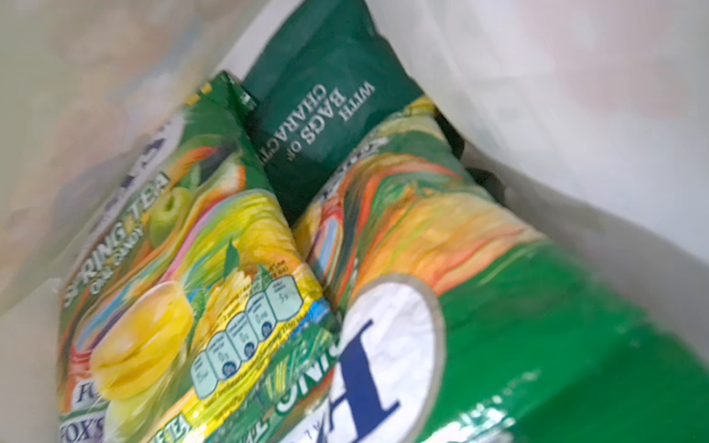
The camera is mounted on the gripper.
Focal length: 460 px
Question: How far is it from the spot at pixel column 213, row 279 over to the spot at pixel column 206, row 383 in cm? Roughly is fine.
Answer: 3 centimetres

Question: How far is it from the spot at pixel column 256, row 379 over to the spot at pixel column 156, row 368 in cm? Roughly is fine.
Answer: 4 centimetres

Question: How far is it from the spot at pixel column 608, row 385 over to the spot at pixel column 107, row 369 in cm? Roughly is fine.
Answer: 15 centimetres

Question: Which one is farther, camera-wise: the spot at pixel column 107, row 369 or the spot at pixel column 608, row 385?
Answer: the spot at pixel column 107, row 369

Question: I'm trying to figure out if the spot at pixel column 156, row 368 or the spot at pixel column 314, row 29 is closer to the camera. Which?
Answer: the spot at pixel column 156, row 368

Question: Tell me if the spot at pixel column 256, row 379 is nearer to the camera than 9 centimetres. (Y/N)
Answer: N

